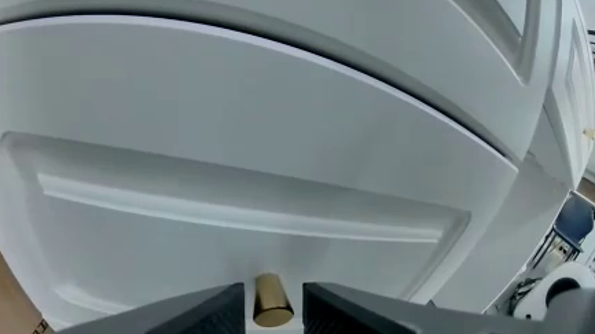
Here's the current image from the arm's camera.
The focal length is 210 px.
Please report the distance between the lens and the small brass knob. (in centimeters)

Close to 10.8 cm.

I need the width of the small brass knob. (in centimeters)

It's about 2.0 cm across.

